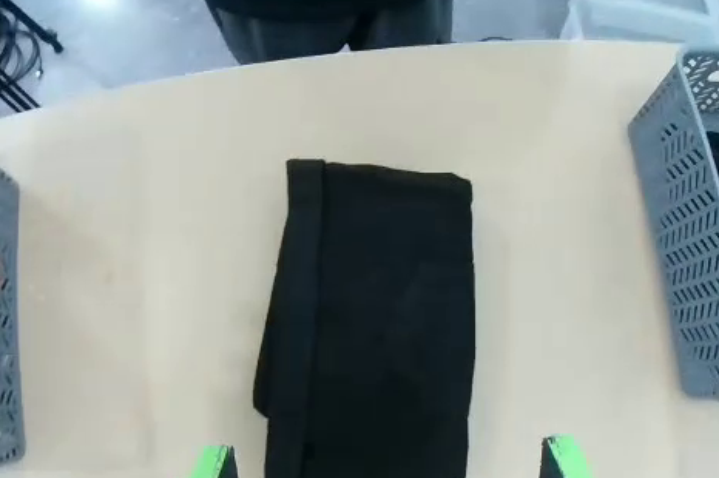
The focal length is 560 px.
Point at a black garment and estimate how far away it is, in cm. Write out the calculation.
Position in the image: (367, 350)
Endpoints: (266, 331), (474, 346)
Span in pixels = sqrt((474 - 266)^2 + (346 - 331)^2) = 209 px
True span ≈ 16.3 cm
Depth = focal length * true span / span in pixels = 560 * 16.3 / 209 = 43.7 cm
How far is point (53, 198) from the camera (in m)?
0.475
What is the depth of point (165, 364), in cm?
45.2
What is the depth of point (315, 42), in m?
0.690
